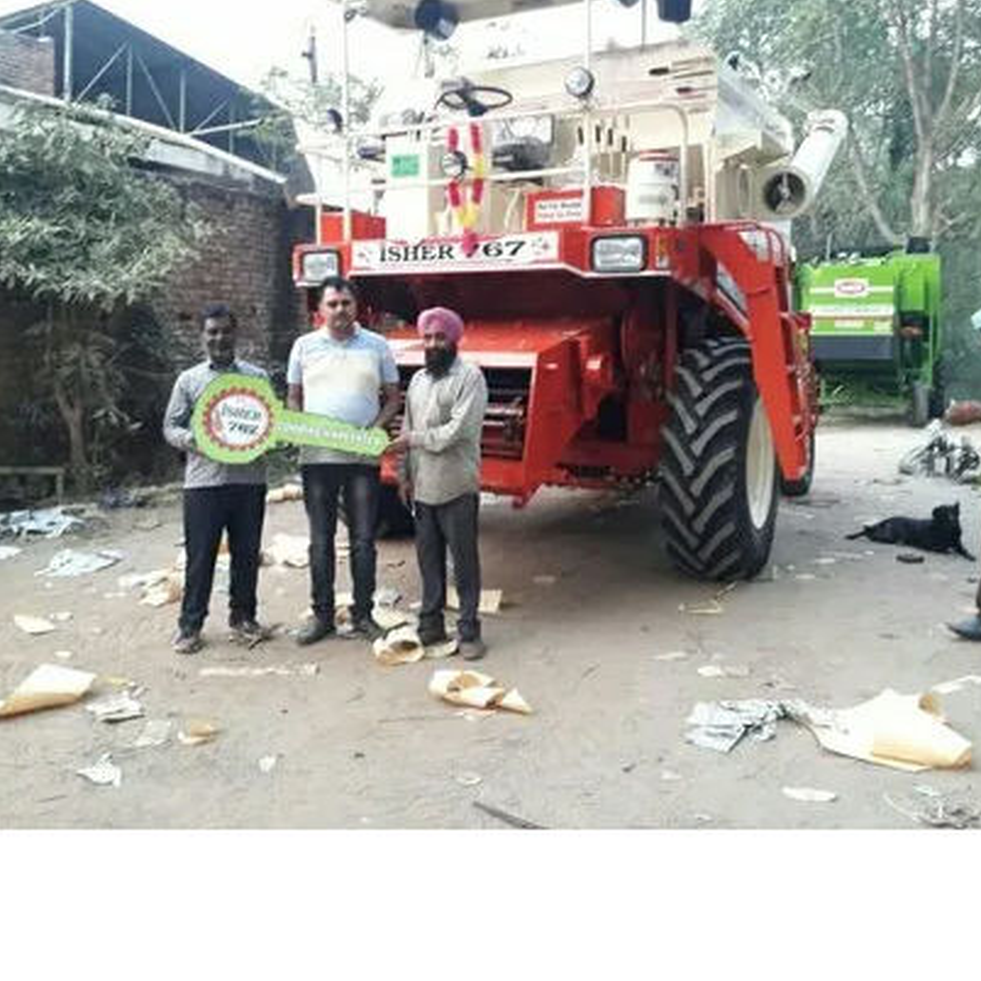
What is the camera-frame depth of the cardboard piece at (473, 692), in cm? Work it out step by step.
Edges: (428, 690), (527, 701)
Actual span across the line of sight ≈ 35.1 cm
Span in pixels = √((527 − 428)² + (701 − 690)²) = 100 px
Focal length ≈ 1020 px
Depth = focal length × actual span ÷ span in pixels = 1020 × 35.1 ÷ 100 = 358.0 cm
